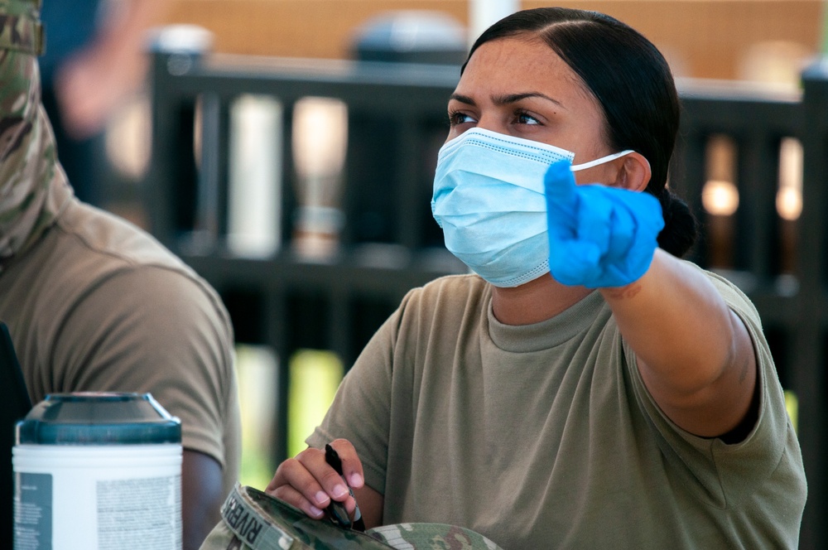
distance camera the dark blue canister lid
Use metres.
~1.34 m

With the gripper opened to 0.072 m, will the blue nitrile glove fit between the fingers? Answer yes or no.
no

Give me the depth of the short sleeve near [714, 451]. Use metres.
~1.38 m

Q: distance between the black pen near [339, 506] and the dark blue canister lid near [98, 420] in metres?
~0.23 m

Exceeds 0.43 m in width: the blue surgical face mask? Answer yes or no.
no

